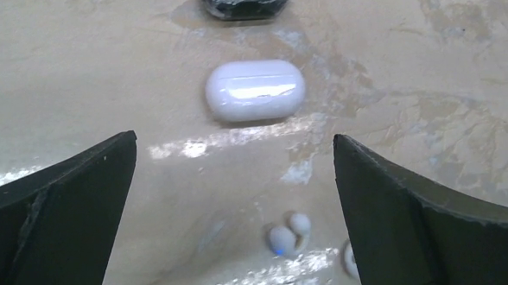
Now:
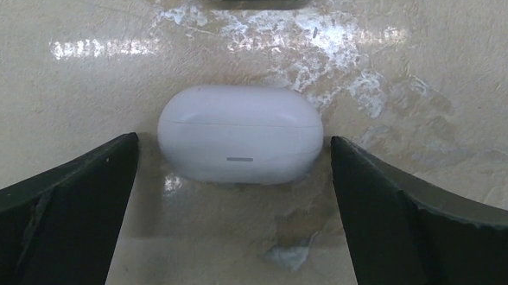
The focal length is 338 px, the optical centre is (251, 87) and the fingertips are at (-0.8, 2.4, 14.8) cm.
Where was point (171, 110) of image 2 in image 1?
[215, 75]
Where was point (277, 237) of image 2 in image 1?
[290, 162]
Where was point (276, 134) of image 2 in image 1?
[281, 79]
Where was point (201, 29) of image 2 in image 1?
[217, 39]
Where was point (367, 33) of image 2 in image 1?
[310, 34]
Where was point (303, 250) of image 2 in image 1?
[308, 168]
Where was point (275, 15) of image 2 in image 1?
[258, 28]
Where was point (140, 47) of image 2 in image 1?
[180, 51]
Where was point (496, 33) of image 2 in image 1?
[374, 30]
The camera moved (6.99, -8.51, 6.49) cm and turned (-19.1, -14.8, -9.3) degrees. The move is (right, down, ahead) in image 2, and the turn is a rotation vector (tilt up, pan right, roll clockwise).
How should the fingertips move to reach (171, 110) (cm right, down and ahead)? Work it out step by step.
Match in image 1: (215, 75)
Lens distortion: small
Without the rotation = (215, 75) rotated by (19.1, 14.8, 9.3) degrees = (316, -43)
Shift in y = -43 - 110 = -153 px
Pixels from centre = -43 - 87 = -130 px
Depth = (focal length * move down - pixels from centre * move ahead) / shift = (338 * (-8.51) - (-130) * 6.49) / (-153) = (-2876.38 - (-843.7)) / (-153) = -2032.68 / (-153) = 13.3 cm
Right of the camera = (x - centre x) * depth / focal length = (171 - 251) * 13.3 / 338 = -3.1 cm
Down from the camera = (y - centre y) * depth / focal length = (110 - 87) * 13.3 / 338 = 0.9 cm
Offset = (right, down, depth) - fingertips = (-3.1, 0.9, 13.3) - (-0.8, 2.4, 14.8) = (-2.3, -1.5, -1.5) cm
Would closing now pinch that exact spot? no
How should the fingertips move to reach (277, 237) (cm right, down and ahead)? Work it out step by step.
Match in image 1: (290, 162)
Lens distortion: small
Without the rotation = (290, 162) rotated by (19.1, 14.8, 9.3) degrees = (378, 62)
Shift in y = 62 - 237 = -175 px
Pixels from centre = 62 - 87 = -25 px
Depth = (focal length * move down - pixels from centre * move ahead) / shift = (338 * (-8.51) - (-25) * 6.49) / (-175) = (-2876.38 - (-162.25)) / (-175) = -2714.13 / (-175) = 15.5 cm
Right of the camera = (x - centre x) * depth / focal length = (277 - 251) * 15.5 / 338 = 1.2 cm
Down from the camera = (y - centre y) * depth / focal length = (237 - 87) * 15.5 / 338 = 6.9 cm
Offset = (right, down, depth) - fingertips = (1.2, 6.9, 15.5) - (-0.8, 2.4, 14.8) = (2.0, 4.5, 0.7) cm
Would closing now pinch that exact spot? no
